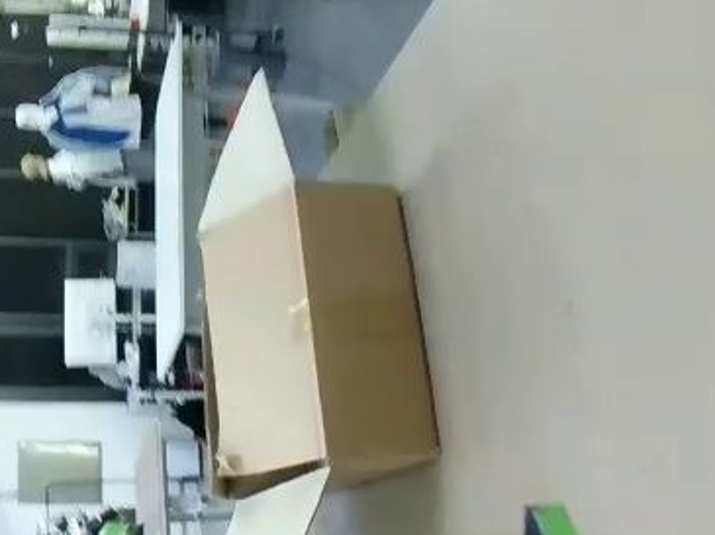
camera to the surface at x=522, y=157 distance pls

around 474 mm

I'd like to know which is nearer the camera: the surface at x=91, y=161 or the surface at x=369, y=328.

the surface at x=369, y=328

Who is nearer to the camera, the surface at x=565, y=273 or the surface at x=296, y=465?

the surface at x=565, y=273

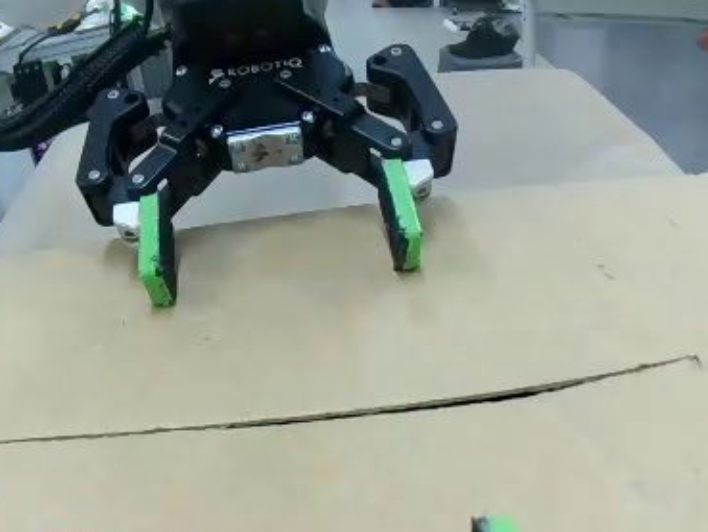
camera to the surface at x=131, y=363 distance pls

around 227 mm

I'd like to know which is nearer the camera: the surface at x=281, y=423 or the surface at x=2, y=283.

the surface at x=281, y=423

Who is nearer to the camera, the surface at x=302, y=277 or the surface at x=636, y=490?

the surface at x=636, y=490

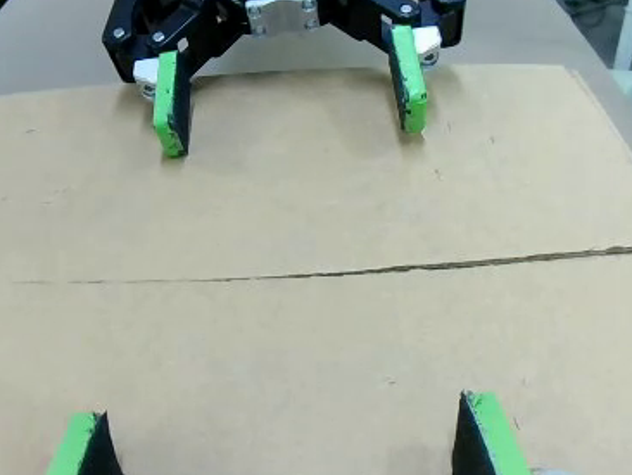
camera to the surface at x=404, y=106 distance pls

around 235 mm

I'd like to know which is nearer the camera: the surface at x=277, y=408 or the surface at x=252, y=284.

the surface at x=277, y=408

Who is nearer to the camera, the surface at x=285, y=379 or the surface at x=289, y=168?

the surface at x=285, y=379

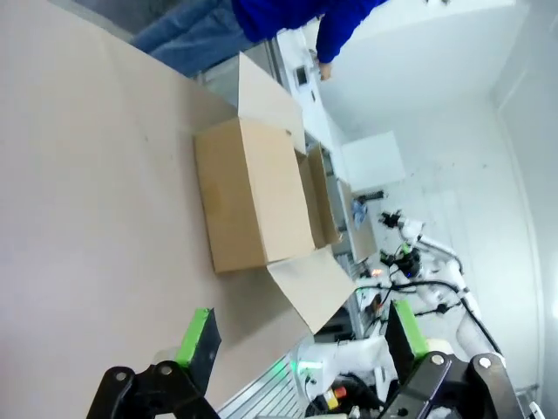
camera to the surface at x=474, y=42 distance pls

around 1912 mm

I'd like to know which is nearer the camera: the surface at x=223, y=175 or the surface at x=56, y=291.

the surface at x=56, y=291

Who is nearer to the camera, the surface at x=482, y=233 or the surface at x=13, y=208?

the surface at x=13, y=208

